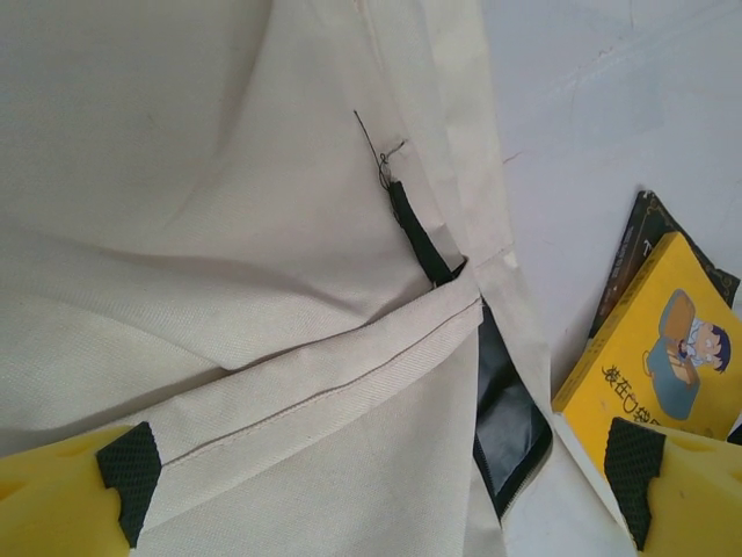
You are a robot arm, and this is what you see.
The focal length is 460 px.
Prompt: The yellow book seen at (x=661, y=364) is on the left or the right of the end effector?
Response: Right.

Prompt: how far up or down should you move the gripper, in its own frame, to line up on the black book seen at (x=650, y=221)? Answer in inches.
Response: 2.4 in down.

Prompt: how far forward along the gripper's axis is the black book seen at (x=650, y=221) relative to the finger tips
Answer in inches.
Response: 12.0 in.

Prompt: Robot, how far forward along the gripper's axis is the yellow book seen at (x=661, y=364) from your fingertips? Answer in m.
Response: 0.218 m.

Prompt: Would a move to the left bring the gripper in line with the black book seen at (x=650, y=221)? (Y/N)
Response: N.

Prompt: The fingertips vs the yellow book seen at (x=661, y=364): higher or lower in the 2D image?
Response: Lower.

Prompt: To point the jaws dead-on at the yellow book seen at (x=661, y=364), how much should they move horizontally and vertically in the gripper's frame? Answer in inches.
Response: 8.7 in right / 5.8 in down.

